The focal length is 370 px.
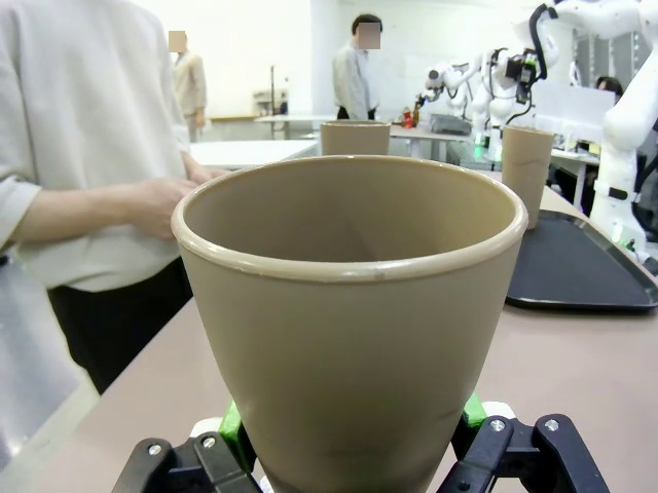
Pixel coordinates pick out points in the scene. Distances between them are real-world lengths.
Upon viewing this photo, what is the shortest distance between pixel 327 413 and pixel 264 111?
4.955 metres

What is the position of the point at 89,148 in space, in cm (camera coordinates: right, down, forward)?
(-33.4, -14.7, 43.9)

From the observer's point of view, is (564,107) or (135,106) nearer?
(135,106)

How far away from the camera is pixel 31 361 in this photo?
1.404 meters

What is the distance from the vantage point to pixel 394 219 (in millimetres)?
122

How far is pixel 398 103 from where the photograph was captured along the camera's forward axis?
4996 millimetres

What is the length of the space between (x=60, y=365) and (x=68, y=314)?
1.342m

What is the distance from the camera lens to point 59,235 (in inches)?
15.96

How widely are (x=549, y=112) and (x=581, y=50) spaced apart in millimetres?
3579

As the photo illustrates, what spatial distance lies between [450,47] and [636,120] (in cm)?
468.0

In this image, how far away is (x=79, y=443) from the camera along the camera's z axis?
19.0 cm

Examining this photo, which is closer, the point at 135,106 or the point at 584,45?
the point at 135,106

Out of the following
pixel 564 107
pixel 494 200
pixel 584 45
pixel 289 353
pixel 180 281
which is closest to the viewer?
pixel 289 353

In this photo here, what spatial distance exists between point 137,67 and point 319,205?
564 mm

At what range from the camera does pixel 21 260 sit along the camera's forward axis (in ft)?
1.387

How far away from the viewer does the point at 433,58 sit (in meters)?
4.588

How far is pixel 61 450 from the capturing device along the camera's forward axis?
0.592 feet

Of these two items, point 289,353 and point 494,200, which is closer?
point 289,353

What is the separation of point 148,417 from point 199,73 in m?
3.412

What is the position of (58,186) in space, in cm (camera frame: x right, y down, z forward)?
(-36.8, -9.1, 41.3)

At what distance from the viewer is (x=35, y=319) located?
172.2cm

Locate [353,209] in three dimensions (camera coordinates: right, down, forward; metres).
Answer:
(0.008, -0.014, 0.123)

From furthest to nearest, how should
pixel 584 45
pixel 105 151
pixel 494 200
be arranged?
1. pixel 584 45
2. pixel 105 151
3. pixel 494 200
